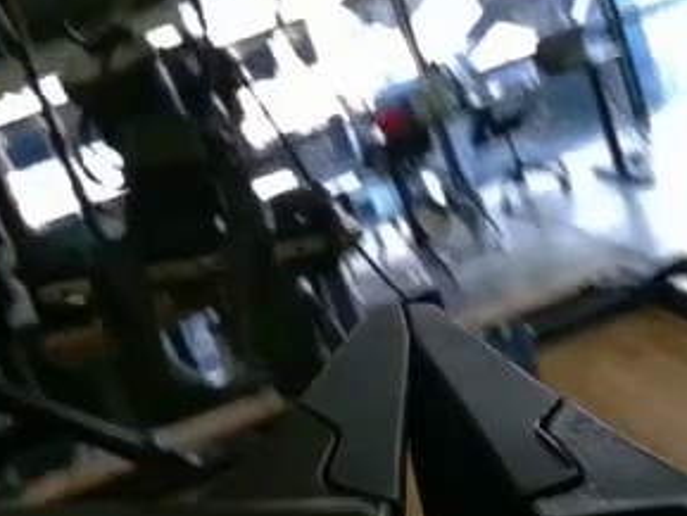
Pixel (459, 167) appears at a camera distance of 15.4 ft.
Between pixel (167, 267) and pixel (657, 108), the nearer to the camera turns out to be pixel (167, 267).
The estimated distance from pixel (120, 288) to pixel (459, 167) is 14.3 ft.
